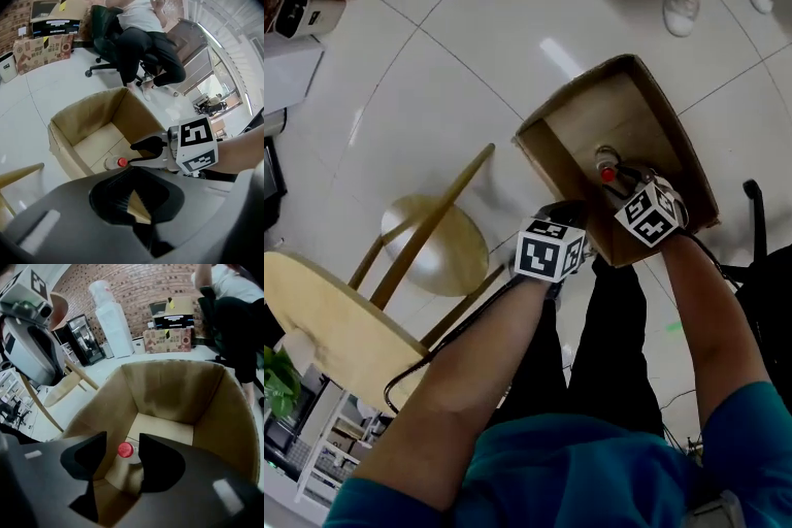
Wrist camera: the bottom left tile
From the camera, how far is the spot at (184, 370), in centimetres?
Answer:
19.1
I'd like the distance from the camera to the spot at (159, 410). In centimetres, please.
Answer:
32.8
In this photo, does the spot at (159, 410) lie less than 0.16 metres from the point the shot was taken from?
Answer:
no
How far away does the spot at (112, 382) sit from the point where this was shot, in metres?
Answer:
0.226
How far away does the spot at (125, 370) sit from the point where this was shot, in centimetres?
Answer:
26.2
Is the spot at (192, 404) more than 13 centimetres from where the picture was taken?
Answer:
yes
